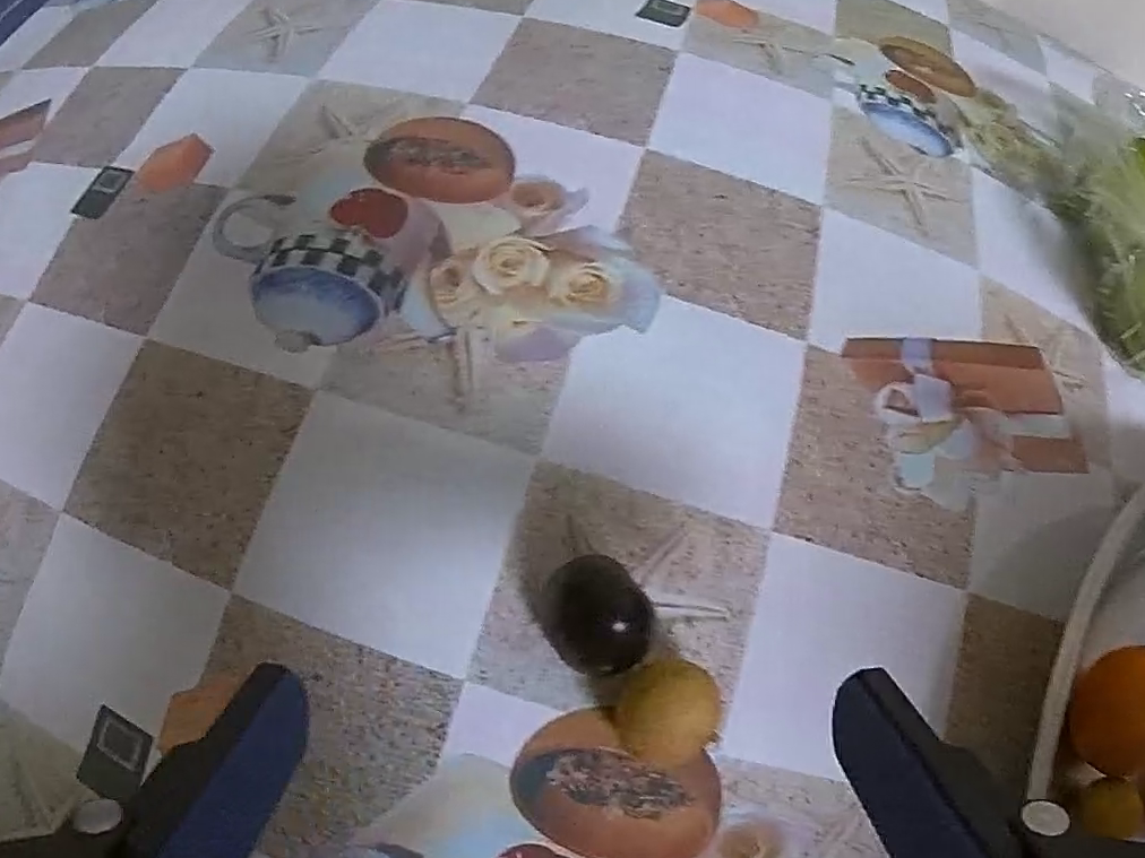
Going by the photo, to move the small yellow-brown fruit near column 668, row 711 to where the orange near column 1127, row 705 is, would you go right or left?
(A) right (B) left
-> A
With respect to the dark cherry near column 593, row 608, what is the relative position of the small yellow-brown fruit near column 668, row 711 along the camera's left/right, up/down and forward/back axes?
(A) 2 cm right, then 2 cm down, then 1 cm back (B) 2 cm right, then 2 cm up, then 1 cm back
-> A
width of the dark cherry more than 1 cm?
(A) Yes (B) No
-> A
